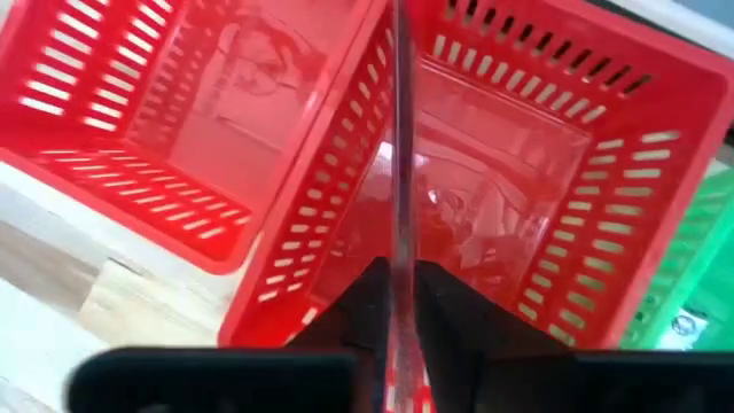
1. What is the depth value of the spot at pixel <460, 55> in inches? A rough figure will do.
6 inches.
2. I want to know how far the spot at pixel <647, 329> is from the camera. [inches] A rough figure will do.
6 inches.
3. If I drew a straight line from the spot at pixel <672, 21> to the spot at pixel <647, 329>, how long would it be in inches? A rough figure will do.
5 inches.
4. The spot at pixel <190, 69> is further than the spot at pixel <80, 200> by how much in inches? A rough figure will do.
2 inches.
